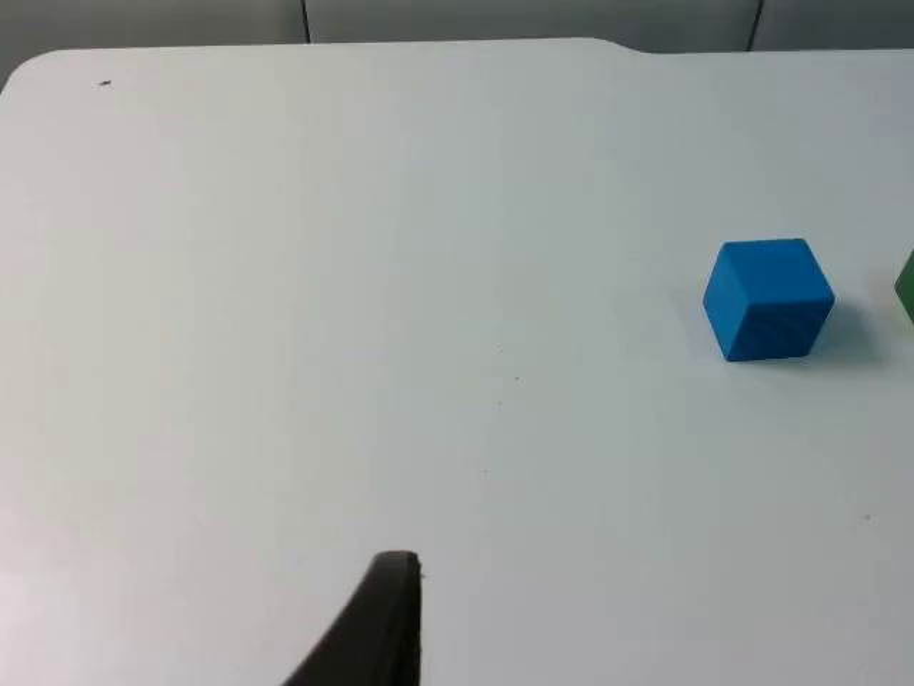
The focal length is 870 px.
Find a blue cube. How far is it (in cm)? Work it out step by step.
Pixel: (767, 296)
Edge pixels: (704, 303), (834, 296)
Size in pixels = √((834 − 704)² + (303 − 296)²) = 130 px
Physical size ≈ 7.8 cm
Distance from the camera = focal length × physical size ÷ size in pixels = 870 × 7.8 ÷ 130 = 52.2 cm
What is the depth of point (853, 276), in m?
0.568
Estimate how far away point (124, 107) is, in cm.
69.5
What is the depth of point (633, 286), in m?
0.563
